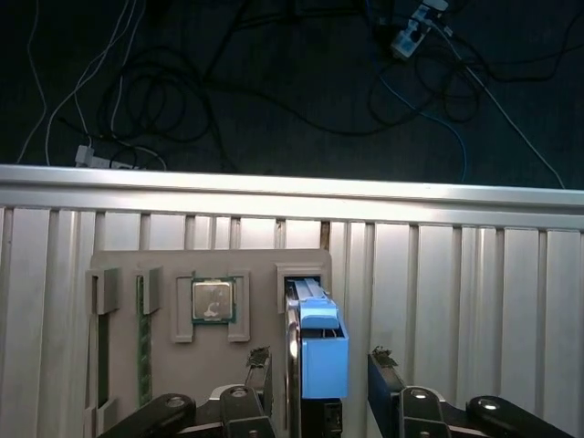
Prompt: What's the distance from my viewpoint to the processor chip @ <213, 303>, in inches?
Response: 11.7 in.

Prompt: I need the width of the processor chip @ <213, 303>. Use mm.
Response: 34 mm.

